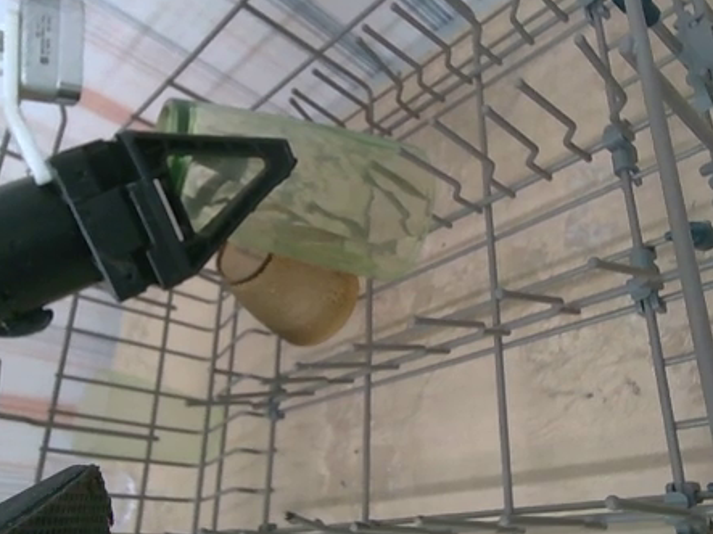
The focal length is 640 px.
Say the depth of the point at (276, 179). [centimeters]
30.9 cm
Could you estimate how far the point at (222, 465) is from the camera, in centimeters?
58.9 cm
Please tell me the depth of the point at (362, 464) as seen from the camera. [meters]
0.426 m
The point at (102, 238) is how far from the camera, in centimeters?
26.6 cm
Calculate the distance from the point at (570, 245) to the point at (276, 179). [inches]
7.1 in
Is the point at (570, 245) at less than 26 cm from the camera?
no
